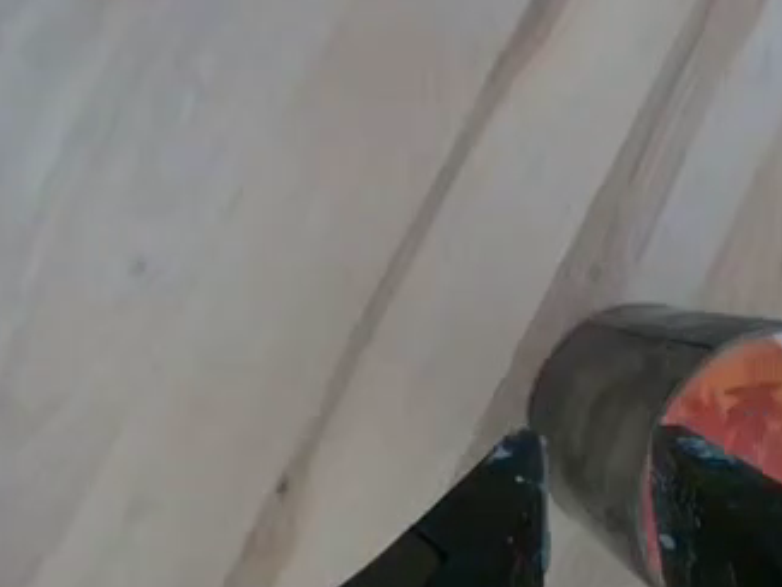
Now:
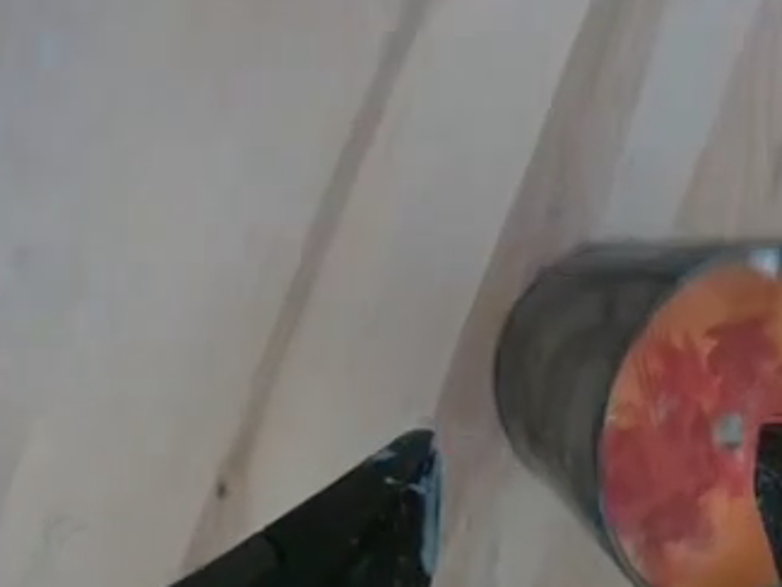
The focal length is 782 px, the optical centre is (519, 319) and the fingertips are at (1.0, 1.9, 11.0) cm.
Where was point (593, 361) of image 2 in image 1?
[637, 407]
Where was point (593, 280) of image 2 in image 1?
[633, 337]
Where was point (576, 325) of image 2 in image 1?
[619, 375]
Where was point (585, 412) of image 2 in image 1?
[629, 451]
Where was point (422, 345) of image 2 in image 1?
[470, 379]
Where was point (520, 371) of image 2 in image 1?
[559, 411]
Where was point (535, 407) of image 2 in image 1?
[575, 444]
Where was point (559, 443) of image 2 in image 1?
[598, 475]
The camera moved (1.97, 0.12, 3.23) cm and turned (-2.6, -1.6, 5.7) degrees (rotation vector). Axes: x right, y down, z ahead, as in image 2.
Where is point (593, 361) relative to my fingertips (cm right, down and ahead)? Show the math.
Match in image 1: (637, 407)
Lens distortion: small
Without the rotation = (637, 407) rotated by (2.6, 1.6, -5.7) degrees = (665, 358)
Shift in x = 665 - 593 = 72 px
Pixels from centre = 665 - 519 = 146 px
Depth = (focal length * move right - pixels from centre * move ahead) / shift = (782 * 1.97 - 146 * 3.23) / 72 = (1540.54 - 471.58) / 72 = 1068.96 / 72 = 14.8 cm
Right of the camera = (x - centre x) * depth / focal length = (593 - 519) * 14.8 / 782 = 1.4 cm
Down from the camera = (y - centre y) * depth / focal length = (361 - 319) * 14.8 / 782 = 0.8 cm
From the fingertips = (right, down, depth) - fingertips = (1.4, 0.8, 14.8) - (1.0, 1.9, 11.0) = (0.4, -1.1, 3.8) cm
Between the fingers? no
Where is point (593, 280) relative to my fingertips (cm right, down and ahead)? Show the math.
Match in image 1: (633, 337)
Lens distortion: small
Without the rotation = (633, 337) rotated by (2.6, 1.6, -5.7) degrees = (655, 289)
Shift in x = 655 - 593 = 62 px
Pixels from centre = 655 - 519 = 136 px
Depth = (focal length * move right - pixels from centre * move ahead) / shift = (782 * 1.97 - 136 * 3.23) / 62 = (1540.54 - 439.28) / 62 = 1101.26 / 62 = 17.8 cm
Right of the camera = (x - centre x) * depth / focal length = (593 - 519) * 17.8 / 782 = 1.7 cm
Down from the camera = (y - centre y) * depth / focal length = (280 - 319) * 17.8 / 782 = -0.9 cm
From the fingertips = (right, down, depth) - fingertips = (1.7, -0.9, 17.8) - (1.0, 1.9, 11.0) = (0.7, -2.8, 6.8) cm
Between the fingers? no
